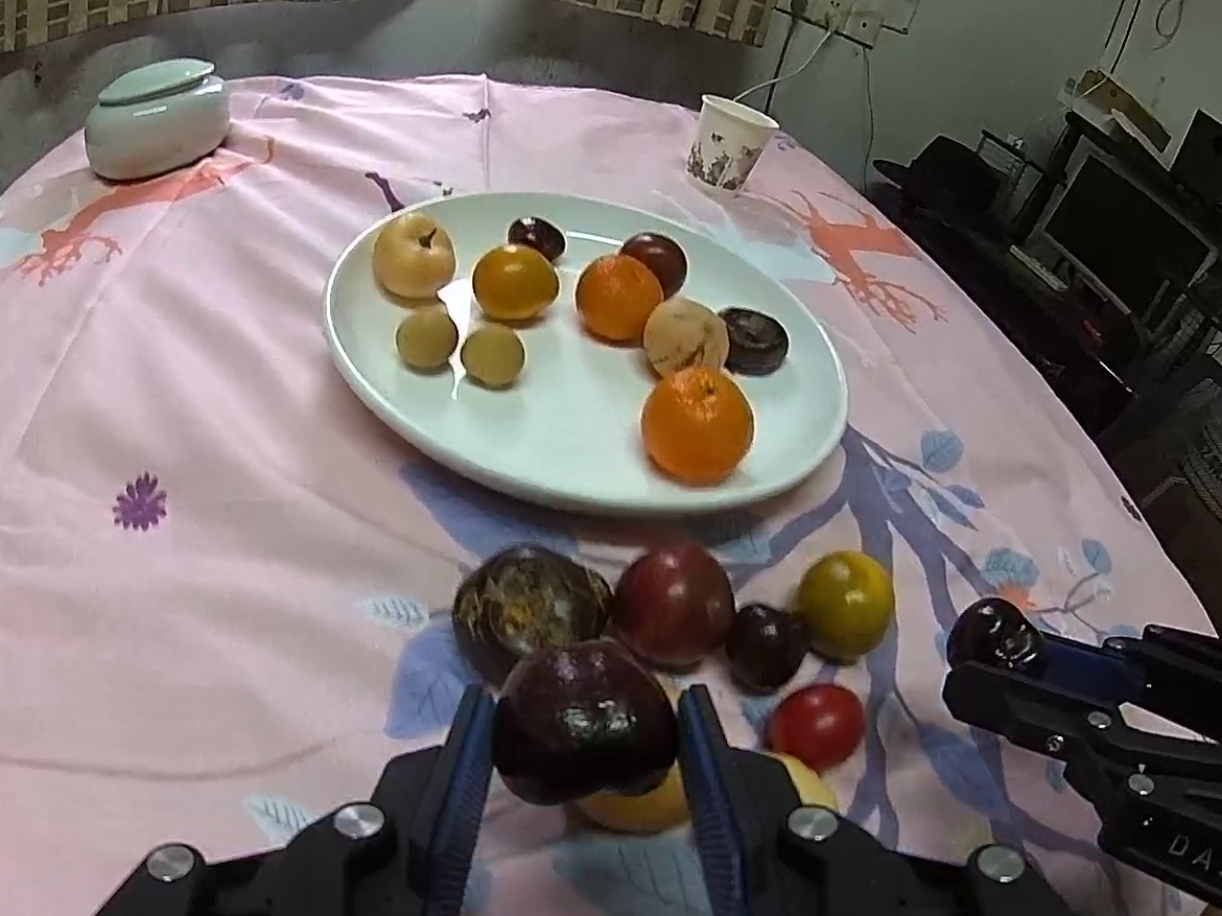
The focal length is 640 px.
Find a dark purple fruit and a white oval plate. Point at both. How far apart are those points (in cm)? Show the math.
Dark purple fruit: at (586, 724), depth: about 11.2 cm
White oval plate: at (584, 461), depth: about 26.0 cm
Difference across the image: about 6.5 cm
Depth difference = 26.0 - 11.2 = 14.8 cm
Straight-line distance = sqrt(difference across the image^2 + depth difference^2) = sqrt(6.5^2 + 14.8^2) = 16.2 cm
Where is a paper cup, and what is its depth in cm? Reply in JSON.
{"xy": [732, 144], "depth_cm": 46.5}
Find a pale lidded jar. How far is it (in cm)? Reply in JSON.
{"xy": [158, 118], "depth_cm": 34.5}
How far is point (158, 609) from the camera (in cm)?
18.3
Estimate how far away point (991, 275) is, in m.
0.950
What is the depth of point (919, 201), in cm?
108.5
